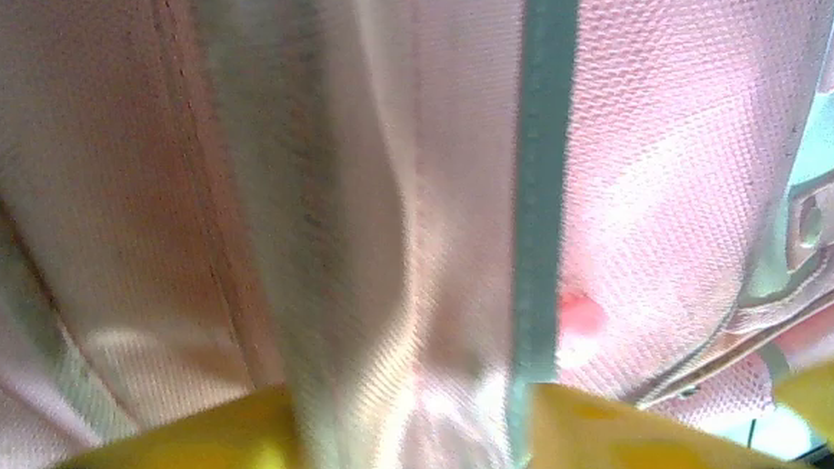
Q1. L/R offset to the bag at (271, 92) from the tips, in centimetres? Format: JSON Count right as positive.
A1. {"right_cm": -1.9}

